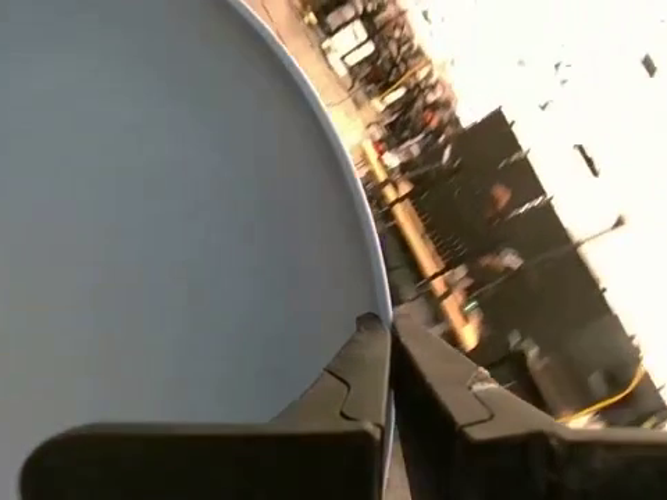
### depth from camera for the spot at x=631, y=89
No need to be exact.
2.7 metres

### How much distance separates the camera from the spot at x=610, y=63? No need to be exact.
2.8 metres

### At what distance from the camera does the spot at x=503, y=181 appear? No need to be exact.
2.8 metres

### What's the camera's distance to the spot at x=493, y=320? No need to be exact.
2.8 metres

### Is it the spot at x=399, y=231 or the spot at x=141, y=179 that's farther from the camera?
the spot at x=399, y=231

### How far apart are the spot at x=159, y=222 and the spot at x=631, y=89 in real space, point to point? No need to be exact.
3.4 metres

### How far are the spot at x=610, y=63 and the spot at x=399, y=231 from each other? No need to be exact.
1.8 metres

